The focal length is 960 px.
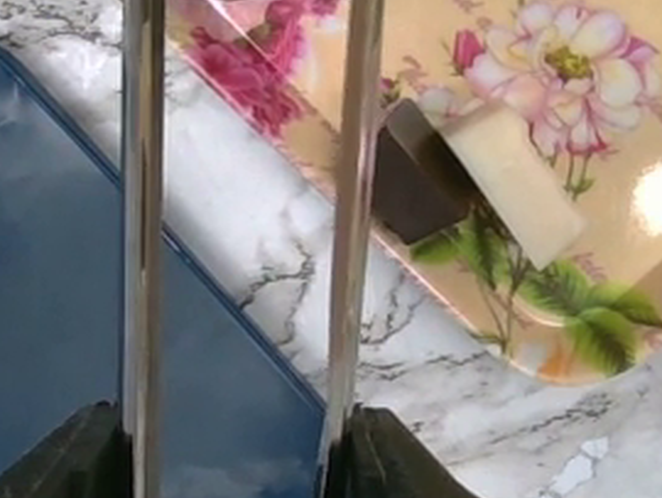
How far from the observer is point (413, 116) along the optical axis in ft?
0.723

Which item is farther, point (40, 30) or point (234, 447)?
point (234, 447)

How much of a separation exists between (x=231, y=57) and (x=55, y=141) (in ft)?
0.172

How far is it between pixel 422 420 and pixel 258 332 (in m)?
0.049

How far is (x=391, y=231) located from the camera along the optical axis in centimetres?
22.2

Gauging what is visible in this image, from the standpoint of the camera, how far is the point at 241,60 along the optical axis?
0.733ft

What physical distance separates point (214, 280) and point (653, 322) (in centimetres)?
10.5

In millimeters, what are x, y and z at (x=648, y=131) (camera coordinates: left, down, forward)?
(-72, -26, 223)

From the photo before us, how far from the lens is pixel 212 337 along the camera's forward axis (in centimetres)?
24.8

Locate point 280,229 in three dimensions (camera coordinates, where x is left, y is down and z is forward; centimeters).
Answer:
(1.3, -0.5, 24.1)

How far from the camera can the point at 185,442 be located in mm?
256

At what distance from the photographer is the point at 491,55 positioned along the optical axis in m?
0.222

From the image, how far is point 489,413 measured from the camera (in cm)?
24.7

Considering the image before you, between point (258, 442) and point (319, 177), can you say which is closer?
point (319, 177)

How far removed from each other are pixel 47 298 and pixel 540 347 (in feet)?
0.415

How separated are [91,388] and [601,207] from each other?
138 millimetres

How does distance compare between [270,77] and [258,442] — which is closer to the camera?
[270,77]

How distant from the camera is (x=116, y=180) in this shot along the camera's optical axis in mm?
239

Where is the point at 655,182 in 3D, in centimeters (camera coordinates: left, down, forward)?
(-7.5, -1.5, 22.6)

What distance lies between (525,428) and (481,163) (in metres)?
0.077

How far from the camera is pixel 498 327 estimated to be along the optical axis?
0.228 metres
